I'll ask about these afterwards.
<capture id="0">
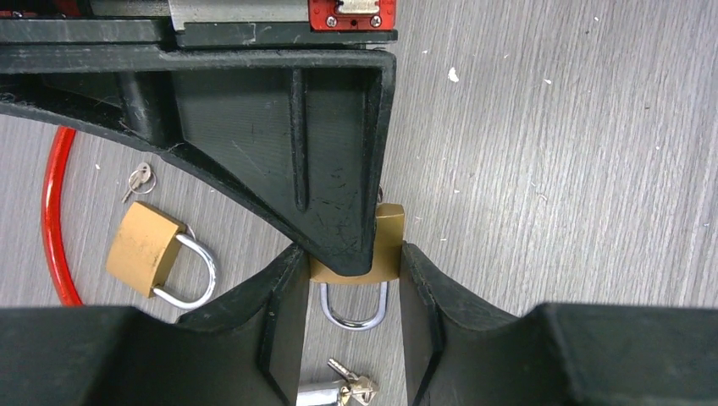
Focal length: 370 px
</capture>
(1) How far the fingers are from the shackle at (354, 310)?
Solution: 13.4 centimetres
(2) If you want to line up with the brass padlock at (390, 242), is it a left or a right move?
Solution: Right
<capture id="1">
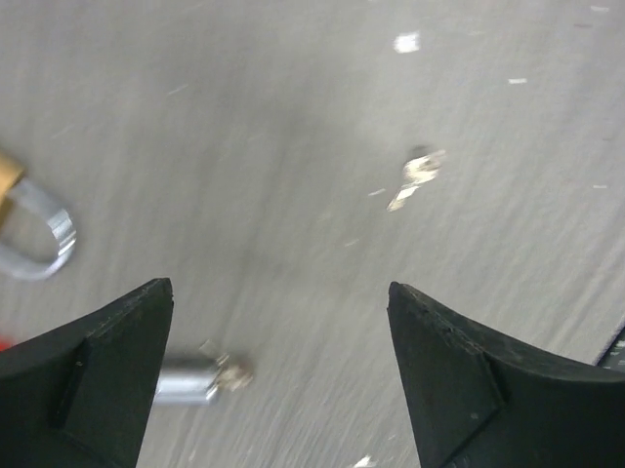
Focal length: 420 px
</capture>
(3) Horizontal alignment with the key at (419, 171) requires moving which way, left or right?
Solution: Right
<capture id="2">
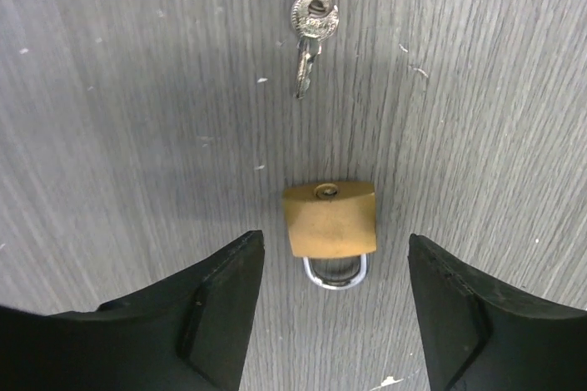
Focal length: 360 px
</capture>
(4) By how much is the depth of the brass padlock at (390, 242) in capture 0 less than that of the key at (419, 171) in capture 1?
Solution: 11.1 centimetres
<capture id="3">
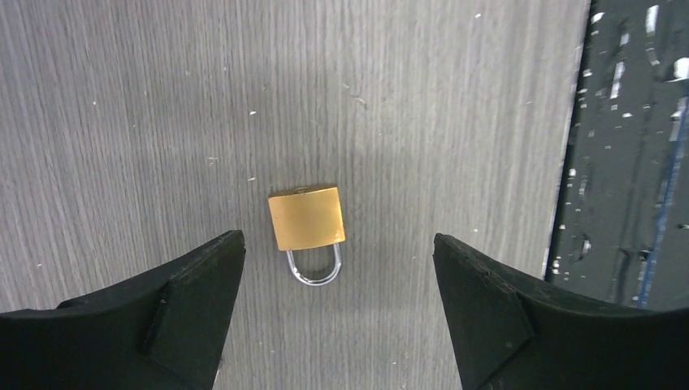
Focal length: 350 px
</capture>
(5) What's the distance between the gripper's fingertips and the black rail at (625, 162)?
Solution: 17.6 centimetres
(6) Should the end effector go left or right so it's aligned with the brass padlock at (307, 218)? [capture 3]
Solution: Left
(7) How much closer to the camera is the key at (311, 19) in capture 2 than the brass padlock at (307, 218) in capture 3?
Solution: 6.7 centimetres
